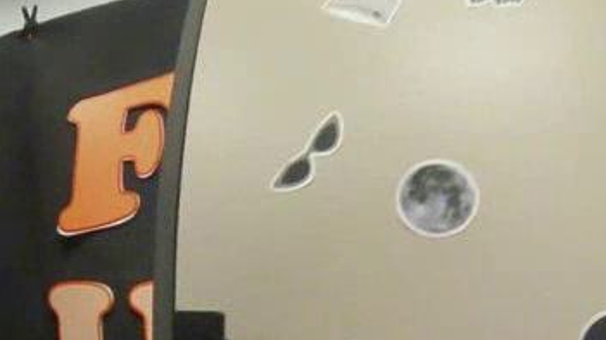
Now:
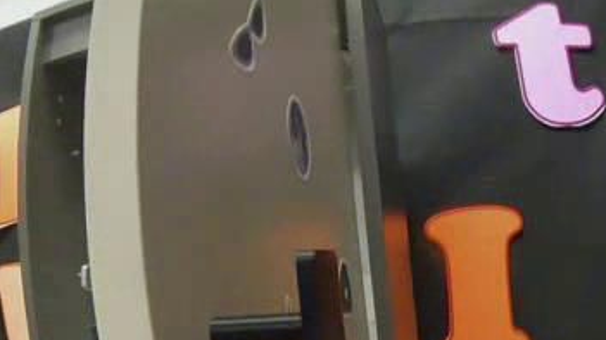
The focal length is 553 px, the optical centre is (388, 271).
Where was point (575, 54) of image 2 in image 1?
out of view
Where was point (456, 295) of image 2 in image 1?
out of view
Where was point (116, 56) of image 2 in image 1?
moved
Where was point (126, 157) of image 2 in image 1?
moved
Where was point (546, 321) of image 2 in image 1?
out of view
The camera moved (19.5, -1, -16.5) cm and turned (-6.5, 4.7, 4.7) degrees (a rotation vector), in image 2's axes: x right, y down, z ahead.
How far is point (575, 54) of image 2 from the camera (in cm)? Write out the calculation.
Match in image 1: out of view, so can't triangulate
Estimated depth: about 87.8 cm
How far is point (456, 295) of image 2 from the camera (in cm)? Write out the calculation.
Match in image 1: out of view, so can't triangulate
Estimated depth: about 89.3 cm
